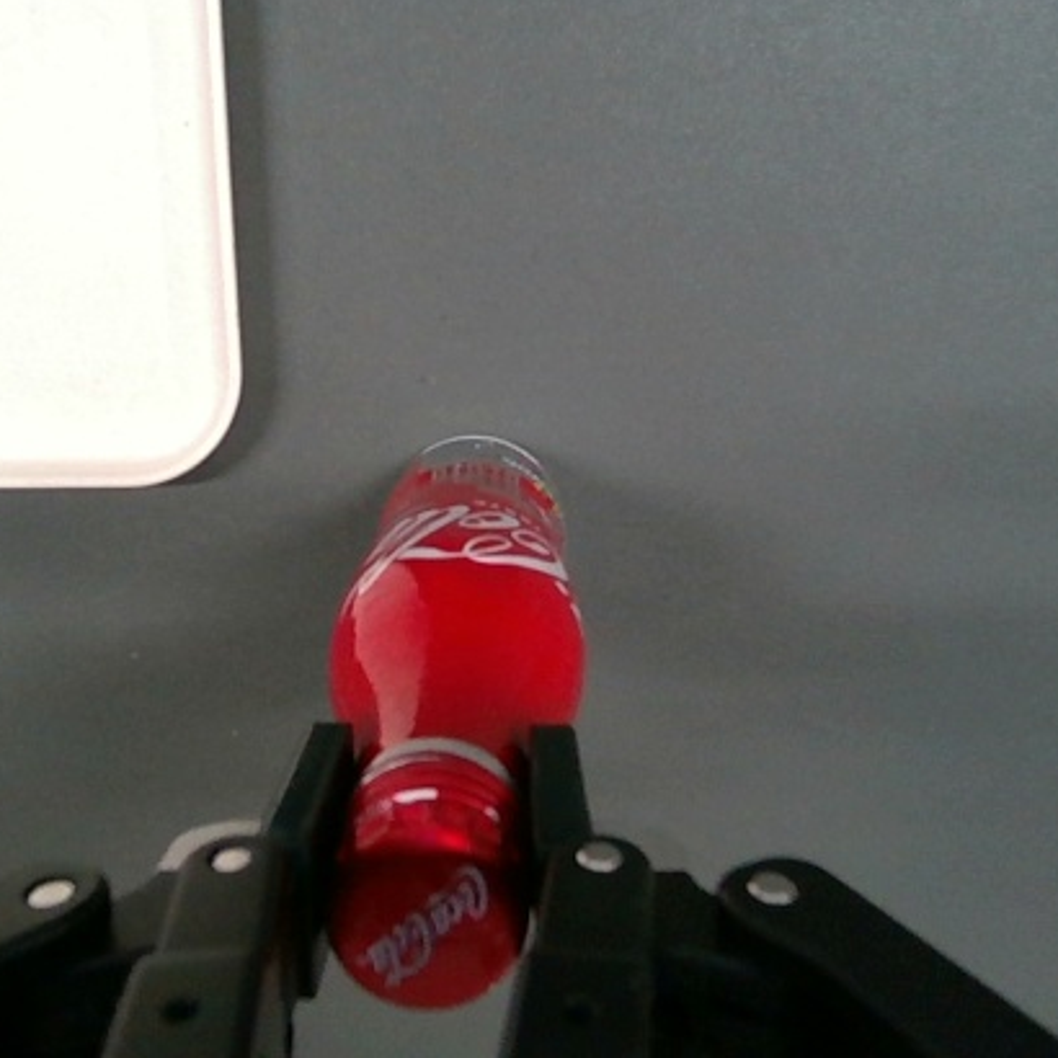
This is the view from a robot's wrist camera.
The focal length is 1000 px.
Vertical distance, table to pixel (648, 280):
0 mm
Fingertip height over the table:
149 mm
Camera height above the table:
291 mm
